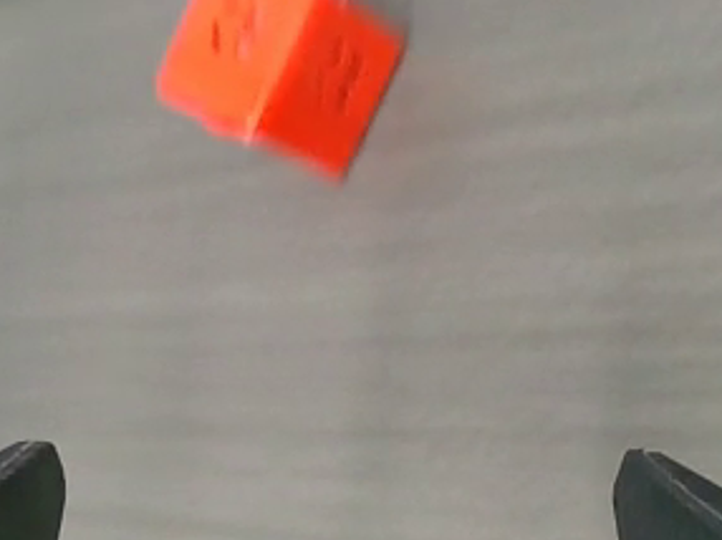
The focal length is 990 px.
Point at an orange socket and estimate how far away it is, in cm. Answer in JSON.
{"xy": [278, 61], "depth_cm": 34.1}
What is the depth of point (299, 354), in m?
0.39
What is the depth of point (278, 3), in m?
0.34
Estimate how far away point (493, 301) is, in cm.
34.9
